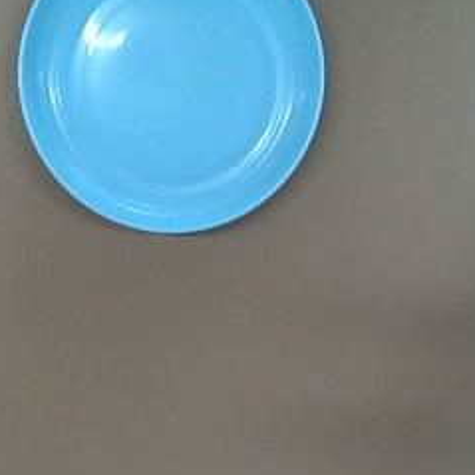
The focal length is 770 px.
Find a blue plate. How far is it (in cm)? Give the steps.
Pixel: (169, 62)
Endpoints: (18, 73), (322, 73)
Size in the image = 322 − 18 = 304 px
Actual size ≈ 20.1 cm
Depth = focal length × actual size / size in the image = 770 × 20.1 / 304 = 50.9 cm
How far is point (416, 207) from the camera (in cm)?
54.1
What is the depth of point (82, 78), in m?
0.517
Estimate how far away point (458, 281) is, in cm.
55.3
